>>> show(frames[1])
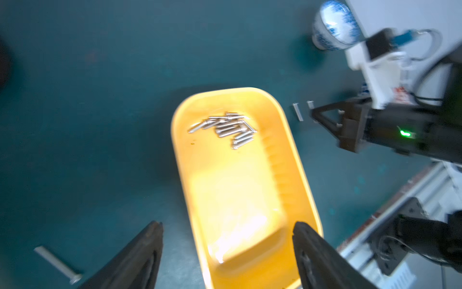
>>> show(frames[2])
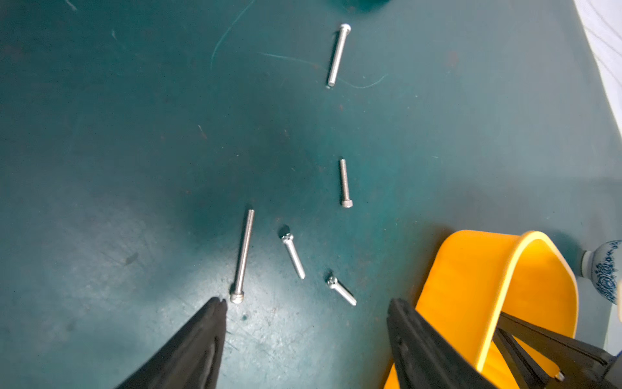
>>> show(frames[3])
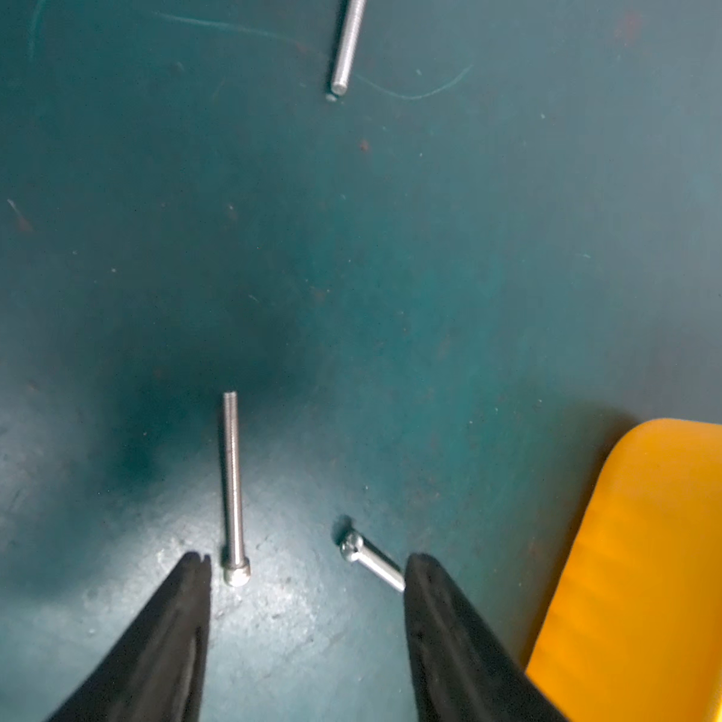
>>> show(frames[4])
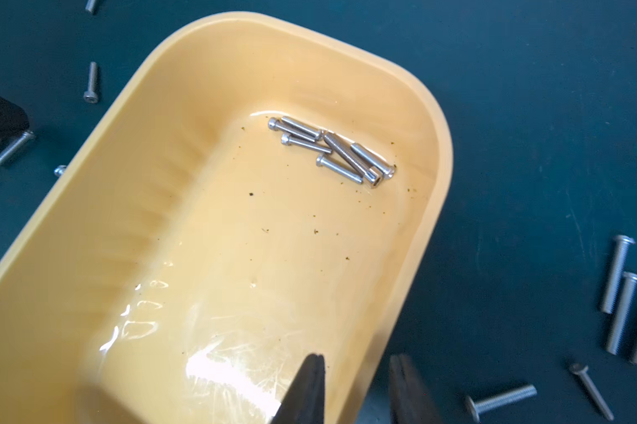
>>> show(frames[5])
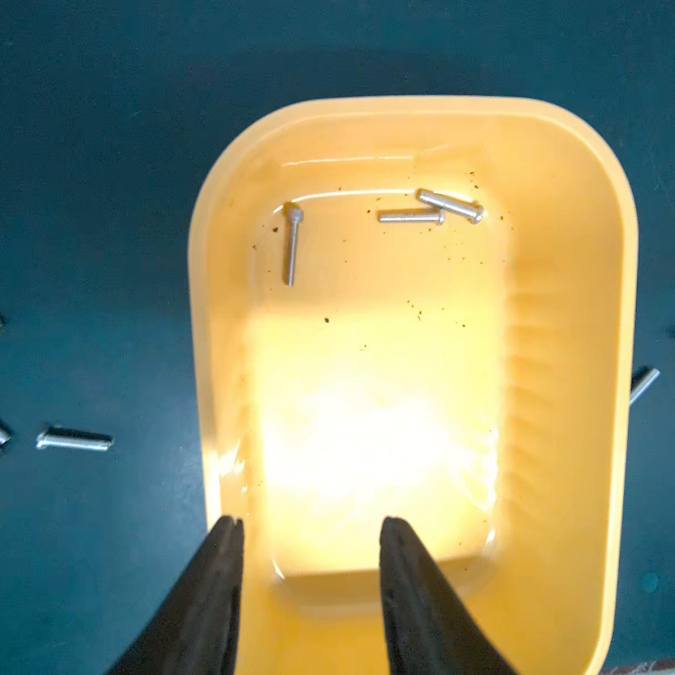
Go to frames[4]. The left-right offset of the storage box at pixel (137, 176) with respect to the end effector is 4.7 inches left.
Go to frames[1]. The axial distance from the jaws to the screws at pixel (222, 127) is 7.3 inches.
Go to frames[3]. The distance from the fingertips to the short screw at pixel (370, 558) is 2.1 inches.
